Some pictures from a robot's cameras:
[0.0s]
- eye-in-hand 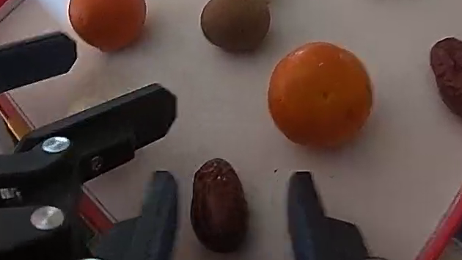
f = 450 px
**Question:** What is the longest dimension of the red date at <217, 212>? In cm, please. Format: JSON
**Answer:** {"estimate_cm": 2.8}

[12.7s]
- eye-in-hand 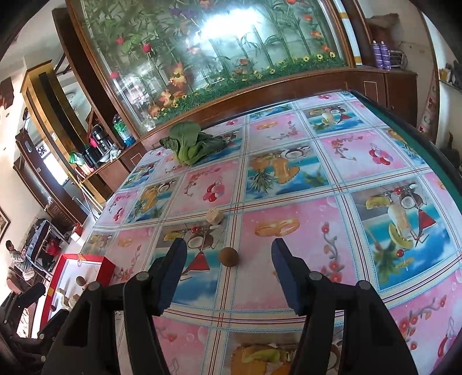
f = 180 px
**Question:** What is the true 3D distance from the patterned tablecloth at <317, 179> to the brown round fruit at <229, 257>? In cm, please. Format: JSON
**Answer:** {"estimate_cm": 15.9}

